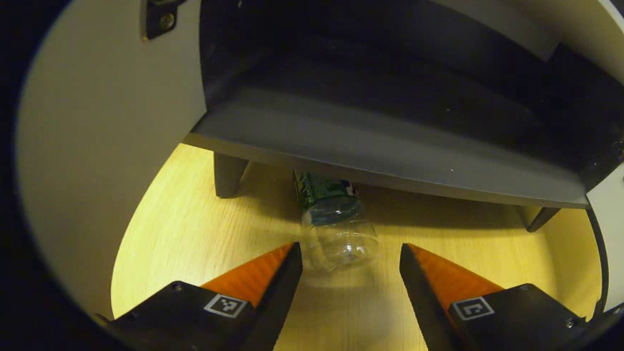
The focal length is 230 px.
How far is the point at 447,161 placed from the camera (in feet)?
0.475

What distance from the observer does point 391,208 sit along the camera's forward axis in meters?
0.260

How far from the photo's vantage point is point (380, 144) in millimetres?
145

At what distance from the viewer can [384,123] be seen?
0.529 ft

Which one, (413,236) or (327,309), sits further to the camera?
(413,236)

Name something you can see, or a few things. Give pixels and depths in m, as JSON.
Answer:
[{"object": "cabinet", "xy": [390, 142], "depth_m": 0.149}]

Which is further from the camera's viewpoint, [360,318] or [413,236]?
[413,236]

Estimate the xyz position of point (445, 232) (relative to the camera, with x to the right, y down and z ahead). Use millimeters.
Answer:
(161, 86, 245)

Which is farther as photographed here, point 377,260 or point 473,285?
point 377,260

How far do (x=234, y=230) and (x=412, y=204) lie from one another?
0.691ft

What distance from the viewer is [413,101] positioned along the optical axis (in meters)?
0.190

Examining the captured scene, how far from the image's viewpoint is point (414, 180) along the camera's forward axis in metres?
0.130

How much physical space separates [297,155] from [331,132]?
0.032 meters

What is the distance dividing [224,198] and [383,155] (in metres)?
0.183

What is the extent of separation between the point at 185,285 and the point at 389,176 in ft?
0.426

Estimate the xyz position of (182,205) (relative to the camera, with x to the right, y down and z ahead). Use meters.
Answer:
(-0.147, 0.041, 0.228)

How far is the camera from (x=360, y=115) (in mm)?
162

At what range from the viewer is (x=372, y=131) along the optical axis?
153 millimetres
